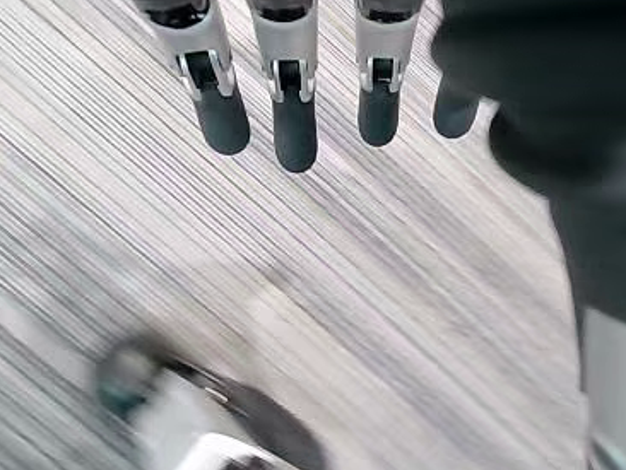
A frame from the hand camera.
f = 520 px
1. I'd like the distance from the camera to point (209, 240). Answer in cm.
43.2 cm.
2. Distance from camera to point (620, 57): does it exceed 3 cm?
Yep.
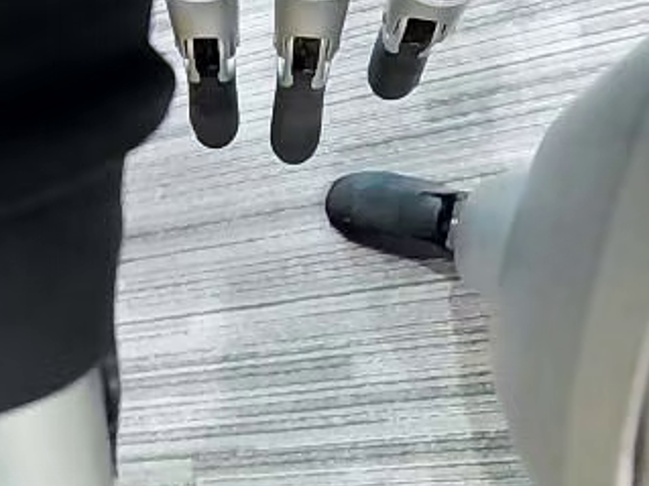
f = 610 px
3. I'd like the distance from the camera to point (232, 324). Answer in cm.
58.5 cm.
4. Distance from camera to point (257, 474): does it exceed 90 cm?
Nope.
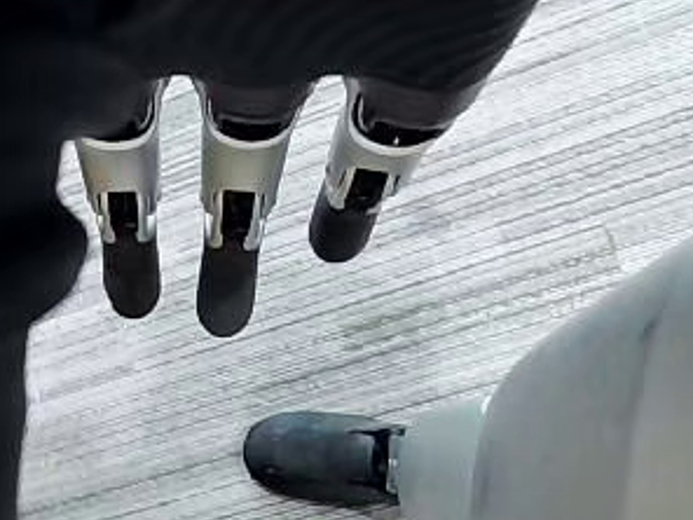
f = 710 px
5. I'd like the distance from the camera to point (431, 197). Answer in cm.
62.2 cm.
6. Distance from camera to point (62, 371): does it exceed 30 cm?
Yep.
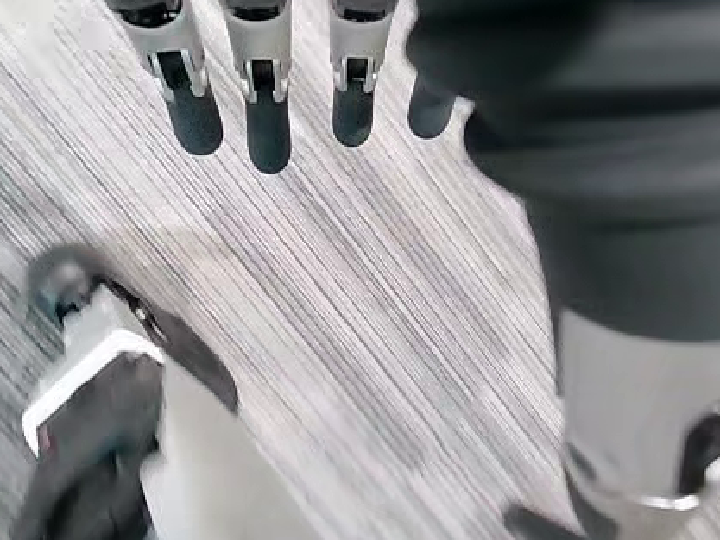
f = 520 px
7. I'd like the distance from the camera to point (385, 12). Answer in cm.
13.6 cm.
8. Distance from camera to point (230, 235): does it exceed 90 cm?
Nope.
